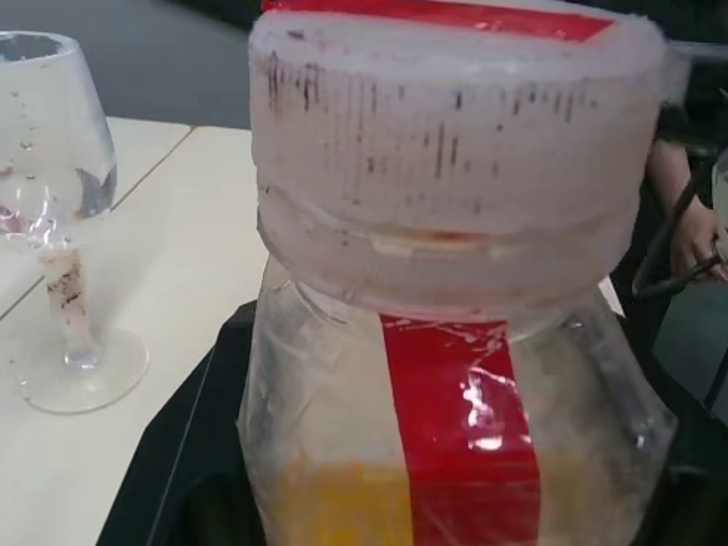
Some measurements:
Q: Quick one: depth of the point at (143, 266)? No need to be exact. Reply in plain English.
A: From the viewpoint of this photo, the point at (143, 266) is 40 cm away.
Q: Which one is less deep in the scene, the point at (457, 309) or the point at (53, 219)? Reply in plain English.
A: Measured from the camera, the closer of the point at (457, 309) and the point at (53, 219) is the point at (457, 309).
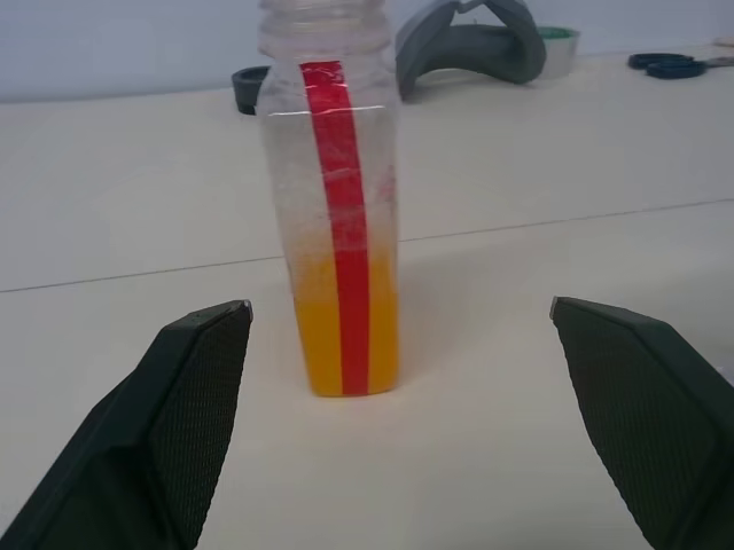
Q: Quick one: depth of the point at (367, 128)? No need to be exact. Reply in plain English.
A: From the viewpoint of this photo, the point at (367, 128) is 15 cm away.
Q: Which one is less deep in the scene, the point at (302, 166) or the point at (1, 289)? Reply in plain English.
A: Measured from the camera, the closer of the point at (302, 166) and the point at (1, 289) is the point at (302, 166).
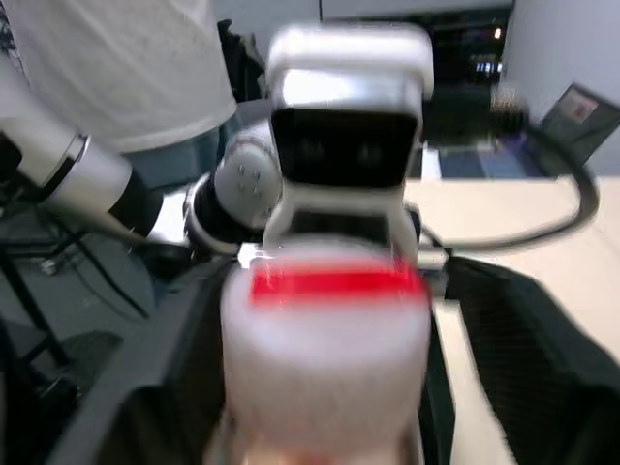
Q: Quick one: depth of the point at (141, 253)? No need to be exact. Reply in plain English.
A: From the viewpoint of this photo, the point at (141, 253) is 33 cm away.
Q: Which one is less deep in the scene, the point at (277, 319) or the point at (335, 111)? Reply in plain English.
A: Measured from the camera, the closer of the point at (277, 319) and the point at (335, 111) is the point at (277, 319).
